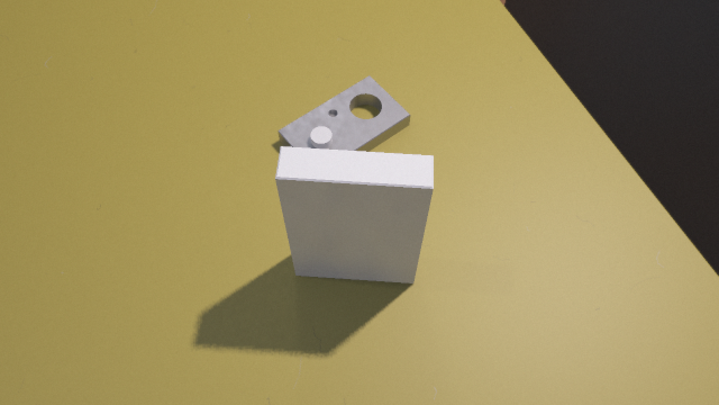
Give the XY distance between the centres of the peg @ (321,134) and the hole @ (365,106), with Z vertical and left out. 4.2cm
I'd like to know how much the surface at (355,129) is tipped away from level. 0 degrees
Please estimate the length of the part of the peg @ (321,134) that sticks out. 0.6cm
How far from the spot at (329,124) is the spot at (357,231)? 12.4cm
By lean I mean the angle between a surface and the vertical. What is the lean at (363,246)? 0 degrees
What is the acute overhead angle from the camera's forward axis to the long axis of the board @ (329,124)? 51 degrees
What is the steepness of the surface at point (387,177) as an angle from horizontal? 0 degrees
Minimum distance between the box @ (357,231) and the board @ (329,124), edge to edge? 4.8cm
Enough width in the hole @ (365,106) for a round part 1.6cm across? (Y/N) Y
